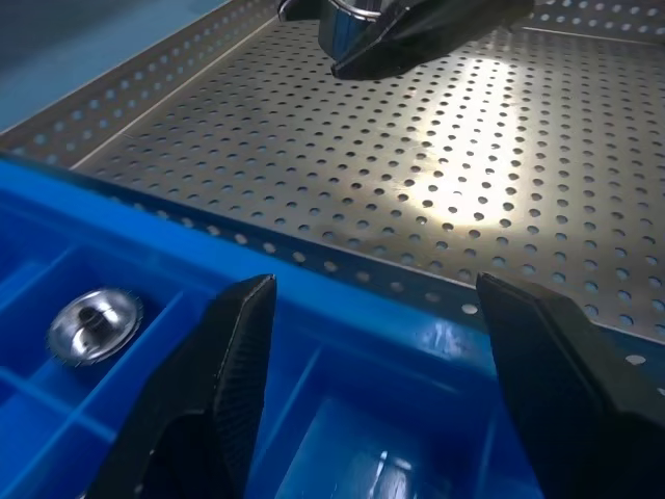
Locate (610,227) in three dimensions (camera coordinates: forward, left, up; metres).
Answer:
(0.235, -0.161, 0.015)

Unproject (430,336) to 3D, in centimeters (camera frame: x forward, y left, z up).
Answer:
(11.4, -2.7, -2.3)

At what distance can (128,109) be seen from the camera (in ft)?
1.034

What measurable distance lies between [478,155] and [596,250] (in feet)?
0.325

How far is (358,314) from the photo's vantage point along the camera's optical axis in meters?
0.119

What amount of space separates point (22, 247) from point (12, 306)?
0.163 ft

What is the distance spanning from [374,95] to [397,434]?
274 mm

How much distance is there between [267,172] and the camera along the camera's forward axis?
273 mm

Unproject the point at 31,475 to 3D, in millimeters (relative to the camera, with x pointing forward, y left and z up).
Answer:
(117, 88, -64)

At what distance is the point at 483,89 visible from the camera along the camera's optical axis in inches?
13.49

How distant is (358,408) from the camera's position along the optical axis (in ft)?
0.499

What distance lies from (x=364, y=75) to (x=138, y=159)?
21.2 cm

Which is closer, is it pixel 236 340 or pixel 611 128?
pixel 236 340

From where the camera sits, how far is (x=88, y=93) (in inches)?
11.20

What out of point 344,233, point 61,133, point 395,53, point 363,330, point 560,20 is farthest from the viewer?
point 560,20

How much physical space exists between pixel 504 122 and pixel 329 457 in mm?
274

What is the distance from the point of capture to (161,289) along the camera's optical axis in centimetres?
15.9

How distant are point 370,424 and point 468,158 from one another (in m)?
0.198

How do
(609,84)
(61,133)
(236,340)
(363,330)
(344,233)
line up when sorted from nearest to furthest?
(236,340) → (363,330) → (344,233) → (61,133) → (609,84)

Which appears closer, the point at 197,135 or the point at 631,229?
the point at 631,229

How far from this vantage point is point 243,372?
74 mm

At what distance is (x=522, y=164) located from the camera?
27.4cm

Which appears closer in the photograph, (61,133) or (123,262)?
(123,262)
